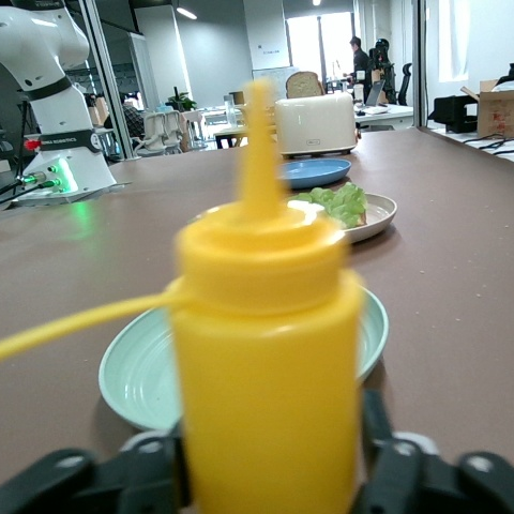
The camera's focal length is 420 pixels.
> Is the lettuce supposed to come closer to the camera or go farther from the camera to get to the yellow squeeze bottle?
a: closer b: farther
a: closer
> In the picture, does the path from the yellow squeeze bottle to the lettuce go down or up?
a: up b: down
a: up
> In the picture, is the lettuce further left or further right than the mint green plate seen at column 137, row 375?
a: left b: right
b: right
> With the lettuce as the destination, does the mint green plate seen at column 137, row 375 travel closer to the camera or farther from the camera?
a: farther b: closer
a: farther
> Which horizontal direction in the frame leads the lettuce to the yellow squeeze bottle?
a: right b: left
b: left
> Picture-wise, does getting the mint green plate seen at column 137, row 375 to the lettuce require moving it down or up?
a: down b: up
b: up
